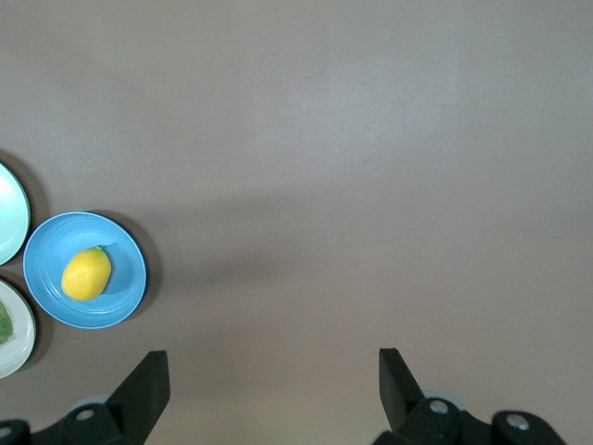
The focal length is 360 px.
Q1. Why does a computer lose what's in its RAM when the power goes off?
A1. Ordinary RAM is volatile, so it needs constant power to hold its data.

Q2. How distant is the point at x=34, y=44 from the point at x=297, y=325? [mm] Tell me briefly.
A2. About 601 millimeters apart.

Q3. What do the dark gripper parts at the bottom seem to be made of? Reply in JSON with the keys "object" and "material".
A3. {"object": "gripper fingers", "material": "black plastic or coated metal"}

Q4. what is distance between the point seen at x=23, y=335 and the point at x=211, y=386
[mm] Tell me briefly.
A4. Around 331 millimeters, point to point.

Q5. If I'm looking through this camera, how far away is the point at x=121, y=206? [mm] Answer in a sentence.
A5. I'd say 580 millimeters.

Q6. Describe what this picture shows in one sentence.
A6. A yellow lemon sits on a blue plate on a plain greyish surface, with two more plates partly visible at the left edge and black gripper fingers at the bottom.

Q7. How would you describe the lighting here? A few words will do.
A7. Soft and even, with gentle shadows

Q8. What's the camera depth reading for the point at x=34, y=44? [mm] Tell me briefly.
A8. About 534 millimeters from the camera.

